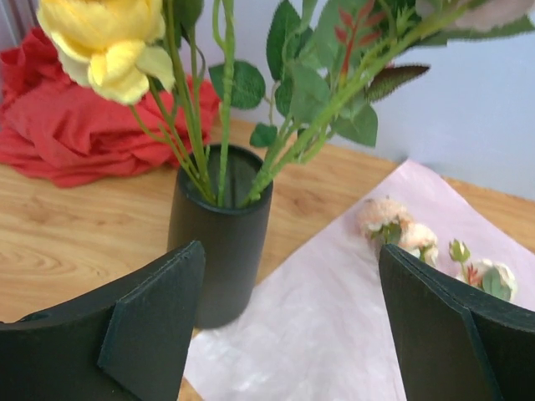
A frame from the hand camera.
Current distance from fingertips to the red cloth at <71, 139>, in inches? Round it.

15 in.

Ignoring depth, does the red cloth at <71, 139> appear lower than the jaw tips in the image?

No.

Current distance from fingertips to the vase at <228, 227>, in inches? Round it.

5 in.

